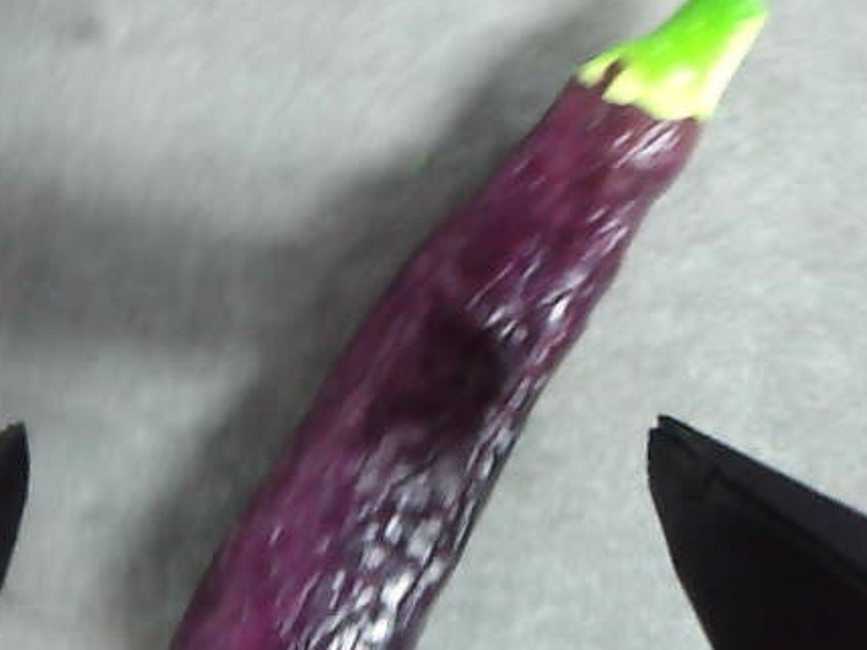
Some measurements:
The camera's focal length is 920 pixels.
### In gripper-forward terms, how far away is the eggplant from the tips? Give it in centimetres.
2.6 cm.

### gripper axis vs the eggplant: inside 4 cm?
Yep.

